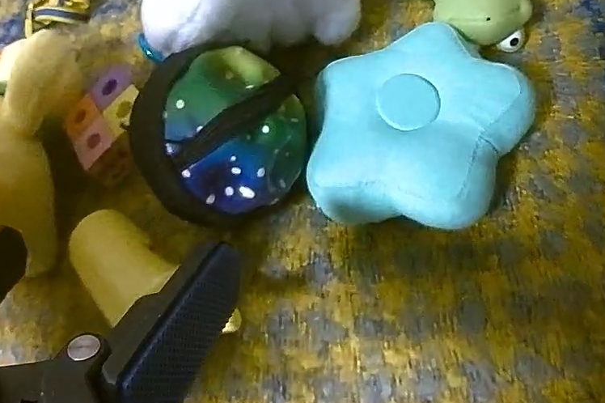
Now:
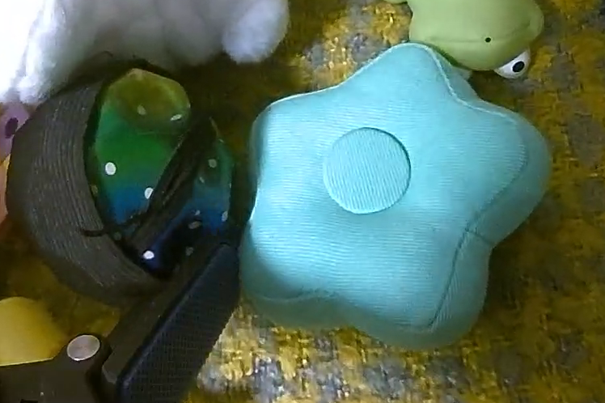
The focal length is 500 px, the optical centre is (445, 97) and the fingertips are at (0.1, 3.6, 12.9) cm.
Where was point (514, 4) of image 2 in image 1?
out of view
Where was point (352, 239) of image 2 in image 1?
[399, 146]
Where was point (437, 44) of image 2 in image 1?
[453, 23]
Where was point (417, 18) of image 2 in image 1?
[439, 7]
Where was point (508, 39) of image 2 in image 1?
[503, 18]
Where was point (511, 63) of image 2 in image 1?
[508, 39]
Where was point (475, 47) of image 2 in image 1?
[480, 24]
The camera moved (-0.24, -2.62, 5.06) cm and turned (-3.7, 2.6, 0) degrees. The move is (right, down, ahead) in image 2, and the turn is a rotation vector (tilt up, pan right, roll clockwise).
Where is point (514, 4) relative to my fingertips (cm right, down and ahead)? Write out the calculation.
Match in image 1: out of view, so can't triangulate
Estimated depth ≈ 13.8 cm
Right of the camera = (x - centre x) * depth / focal length = (514 - 445) * 13.8 / 500 = 1.9 cm
Down from the camera = (y - centre y) * depth / focal length = (4 - 97) * 13.8 / 500 = -2.6 cm
Offset = (right, down, depth) - fingertips = (1.9, -2.6, 13.8) - (0.1, 3.6, 12.9) = (1.8, -6.2, 0.9) cm
Between the fingers? no
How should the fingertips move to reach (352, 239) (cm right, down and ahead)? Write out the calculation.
Match in image 1: (399, 146)
Lens distortion: small
Without the rotation = (399, 146) rotated by (3.7, -2.6, 0) degrees = (376, 114)
Shift in y = 114 - 239 = -125 px
Pixels from centre = 114 - 97 = 17 px
Depth = (focal length * move down - pixels from centre * move ahead) / shift = (500 * (-2.62) - 17 * 5.06) / (-125) = (-1310 - 86.02) / (-125) = -1396.02 / (-125) = 11.2 cm
Right of the camera ≈ -2.2 cm
Down from the camera ≈ 3.3 cm
Offset = (right, down, depth) - fingertips = (-2.2, 3.3, 11.2) - (0.1, 3.6, 12.9) = (-2.3, -0.3, -1.7) cm
Between the fingers? maybe
